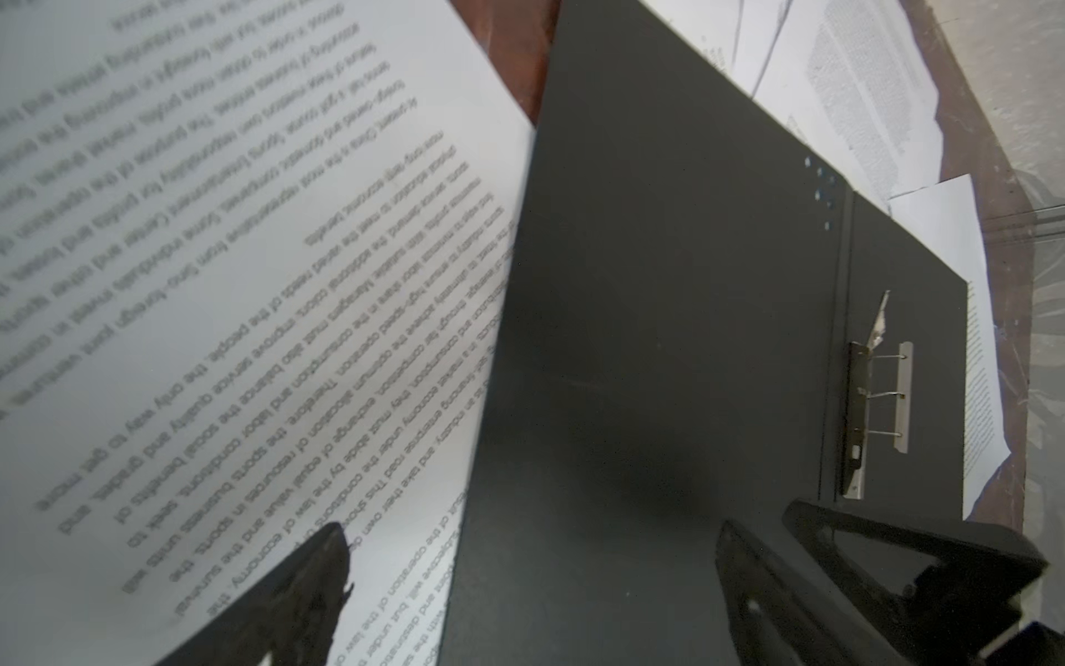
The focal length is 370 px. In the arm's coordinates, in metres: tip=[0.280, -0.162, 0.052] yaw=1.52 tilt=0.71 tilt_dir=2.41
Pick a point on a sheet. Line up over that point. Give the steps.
Sheet: pixel (264, 162)
Going straight down, the gripper lands at: (470, 494)
Error right in the image ≈ -0.063 m
Error up in the image ≈ 0.097 m
Image right, in the arm's axes = (cos(yaw), sin(yaw)) = (cos(1.52), sin(1.52)) = (0.051, 0.999)
Image up, in the arm's axes = (-sin(yaw), cos(yaw)) = (-0.999, 0.051)
Move = error right · image right + error up · image up = -0.063 · (0.051, 0.999) + 0.097 · (-0.999, 0.051) = (-0.100, -0.058) m
New position = tip + move = (0.280, -0.162) + (-0.100, -0.058) = (0.180, -0.220) m
Length of the move = √((-0.100)² + (-0.058)²) = 0.116 m
Already lined up (within 0.02 m)? 0.116 ≥ 0.02, so no
